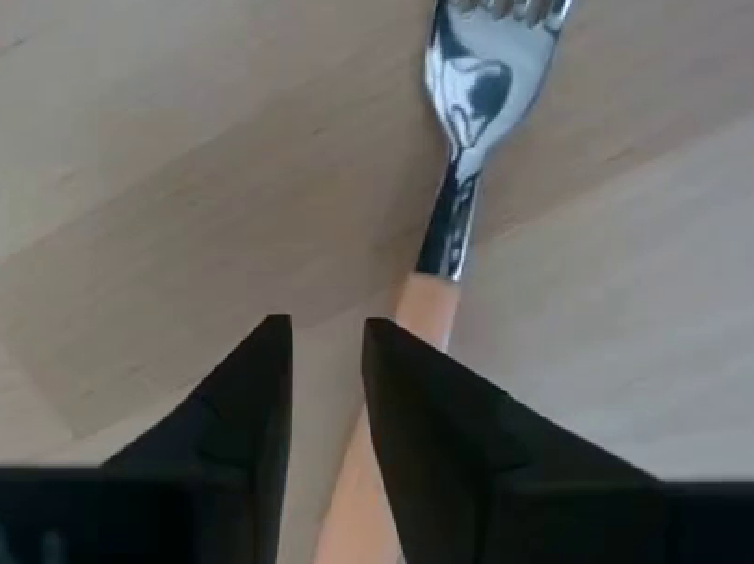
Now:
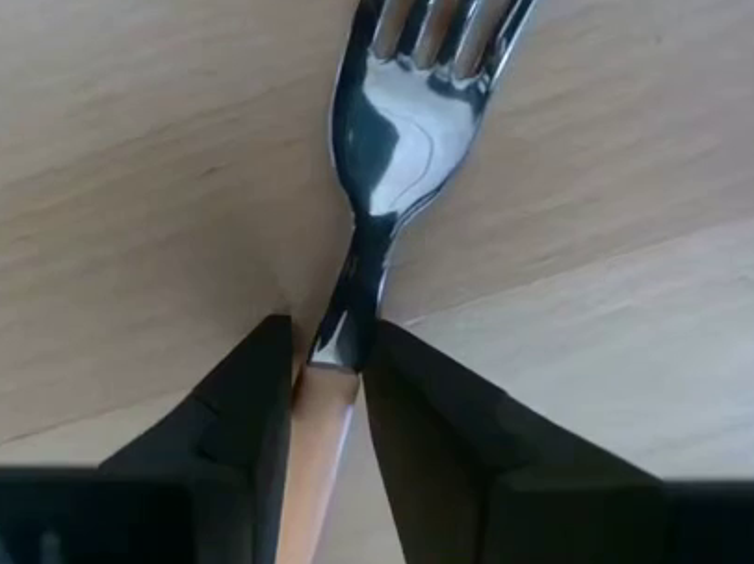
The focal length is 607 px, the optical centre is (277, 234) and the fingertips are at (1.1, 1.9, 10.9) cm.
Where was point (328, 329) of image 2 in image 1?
[429, 246]
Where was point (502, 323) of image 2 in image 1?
[590, 220]
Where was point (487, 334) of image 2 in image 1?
[579, 231]
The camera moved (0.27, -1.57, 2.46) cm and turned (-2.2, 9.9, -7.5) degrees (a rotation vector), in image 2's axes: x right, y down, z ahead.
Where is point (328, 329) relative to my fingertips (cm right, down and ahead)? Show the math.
Same point in image 1: (429, 246)
Lens distortion: small
Without the rotation = (429, 246) rotated by (2.2, -9.9, 7.5) degrees = (320, 235)
Shift in y = 235 - 329 = -94 px
Pixels from centre = 235 - 234 = 1 px
Depth = (focal length * move down - pixels from centre * move ahead) / shift = (607 * (-1.57) - 1 * 2.46) / (-94) = (-952.99 - 2.46) / (-94) = -955.45 / (-94) = 10.2 cm
Right of the camera = (x - centre x) * depth / focal length = (328 - 277) * 10.2 / 607 = 0.9 cm
Down from the camera = (y - centre y) * depth / focal length = (329 - 234) * 10.2 / 607 = 1.6 cm
Offset = (right, down, depth) - fingertips = (0.9, 1.6, 10.2) - (1.1, 1.9, 10.9) = (-0.2, -0.3, -0.7) cm
Would the fingertips close on that exact spot? yes
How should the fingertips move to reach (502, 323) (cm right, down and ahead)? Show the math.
Same point in image 1: (590, 220)
Lens distortion: small
Without the rotation = (590, 220) rotated by (2.2, -9.9, 7.5) degrees = (468, 230)
Shift in y = 230 - 323 = -93 px
Pixels from centre = 230 - 234 = -4 px
Depth = (focal length * move down - pixels from centre * move ahead) / shift = (607 * (-1.57) - (-4) * 2.46) / (-93) = (-952.99 - (-9.84)) / (-93) = -943.15 / (-93) = 10.1 cm
Right of the camera = (x - centre x) * depth / focal length = (502 - 277) * 10.1 / 607 = 3.7 cm
Down from the camera = (y - centre y) * depth / focal length = (323 - 234) * 10.1 / 607 = 1.5 cm
Offset = (right, down, depth) - fingertips = (3.7, 1.5, 10.1) - (1.1, 1.9, 10.9) = (2.6, -0.4, -0.8) cm
Would the fingertips close on that exact spot? maybe
